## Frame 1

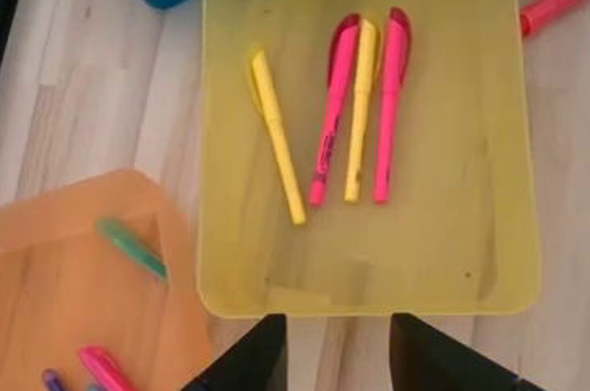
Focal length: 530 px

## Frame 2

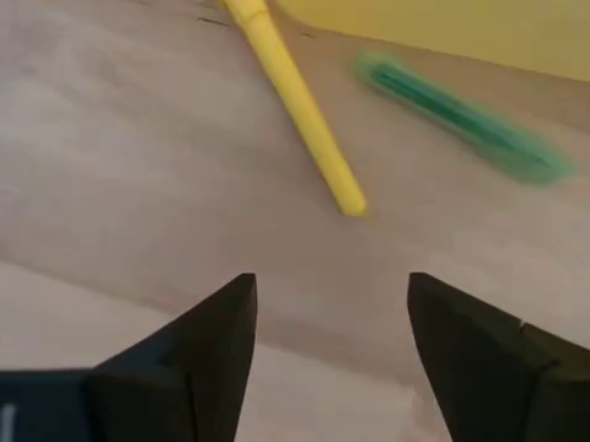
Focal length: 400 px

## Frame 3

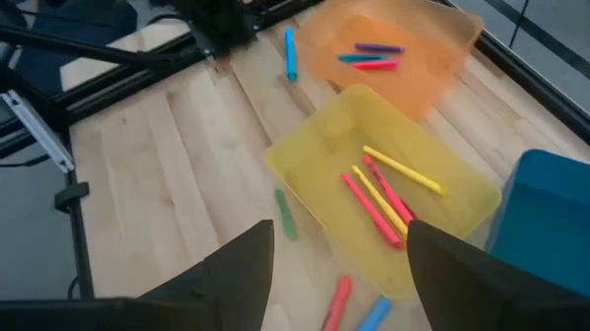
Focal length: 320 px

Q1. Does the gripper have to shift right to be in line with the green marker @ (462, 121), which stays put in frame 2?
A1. Yes.

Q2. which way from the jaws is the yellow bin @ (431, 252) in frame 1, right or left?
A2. Right.

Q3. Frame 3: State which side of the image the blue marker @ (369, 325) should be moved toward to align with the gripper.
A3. Left.

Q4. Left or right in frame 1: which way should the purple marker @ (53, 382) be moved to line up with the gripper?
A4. Right.

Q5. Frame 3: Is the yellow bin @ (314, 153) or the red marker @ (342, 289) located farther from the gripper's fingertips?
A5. The yellow bin.

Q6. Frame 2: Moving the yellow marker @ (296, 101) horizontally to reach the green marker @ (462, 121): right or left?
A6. Right.

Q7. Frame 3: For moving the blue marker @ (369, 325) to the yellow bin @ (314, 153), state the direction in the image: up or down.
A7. Up.

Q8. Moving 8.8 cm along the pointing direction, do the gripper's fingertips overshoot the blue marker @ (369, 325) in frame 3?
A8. No.

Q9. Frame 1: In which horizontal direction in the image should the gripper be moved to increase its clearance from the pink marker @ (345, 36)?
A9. Left.

